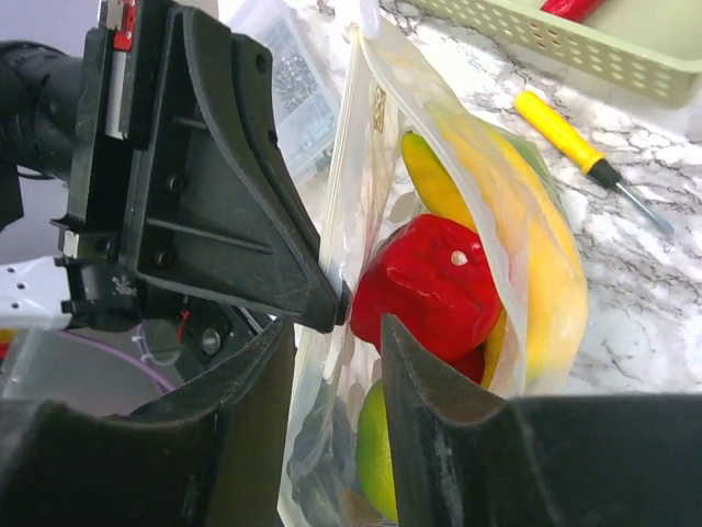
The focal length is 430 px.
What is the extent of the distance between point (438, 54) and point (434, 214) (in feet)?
0.744

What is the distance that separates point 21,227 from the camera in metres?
0.652

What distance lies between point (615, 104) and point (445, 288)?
22.1 cm

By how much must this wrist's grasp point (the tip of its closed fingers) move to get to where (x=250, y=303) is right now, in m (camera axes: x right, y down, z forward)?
(-0.034, -0.005, 0.016)

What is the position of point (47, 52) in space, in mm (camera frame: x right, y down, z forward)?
(-136, -95, 189)

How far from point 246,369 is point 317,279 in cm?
6.9

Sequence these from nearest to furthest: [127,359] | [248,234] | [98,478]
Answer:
[98,478] → [248,234] → [127,359]

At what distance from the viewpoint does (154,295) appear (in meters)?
0.496

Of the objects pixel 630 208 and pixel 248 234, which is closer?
pixel 248 234

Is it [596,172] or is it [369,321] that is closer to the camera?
[369,321]

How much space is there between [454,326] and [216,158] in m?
0.128

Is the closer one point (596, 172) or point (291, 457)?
point (291, 457)

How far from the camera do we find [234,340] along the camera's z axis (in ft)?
1.655

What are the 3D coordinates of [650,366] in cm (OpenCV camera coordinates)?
(20.5, 6.9, 29.4)

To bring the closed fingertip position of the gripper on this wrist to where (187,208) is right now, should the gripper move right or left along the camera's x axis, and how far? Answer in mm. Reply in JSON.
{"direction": "left", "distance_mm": 60}

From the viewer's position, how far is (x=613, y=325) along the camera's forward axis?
30.6 cm

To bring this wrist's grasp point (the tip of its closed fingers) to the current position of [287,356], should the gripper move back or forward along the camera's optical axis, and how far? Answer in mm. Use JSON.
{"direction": "back", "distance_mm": 20}

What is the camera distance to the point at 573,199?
0.324 meters

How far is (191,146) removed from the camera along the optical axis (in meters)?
0.166

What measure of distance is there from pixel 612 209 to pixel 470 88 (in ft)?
0.504

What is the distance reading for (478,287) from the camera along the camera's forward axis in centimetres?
21.1

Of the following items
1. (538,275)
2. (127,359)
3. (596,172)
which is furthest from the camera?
(127,359)

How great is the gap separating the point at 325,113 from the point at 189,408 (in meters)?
0.380

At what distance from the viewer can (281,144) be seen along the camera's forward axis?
0.438 metres

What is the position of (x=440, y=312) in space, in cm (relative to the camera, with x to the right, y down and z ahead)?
(4.1, 2.2, 20.4)

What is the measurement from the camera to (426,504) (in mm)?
67

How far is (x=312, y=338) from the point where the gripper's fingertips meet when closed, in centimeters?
2.2
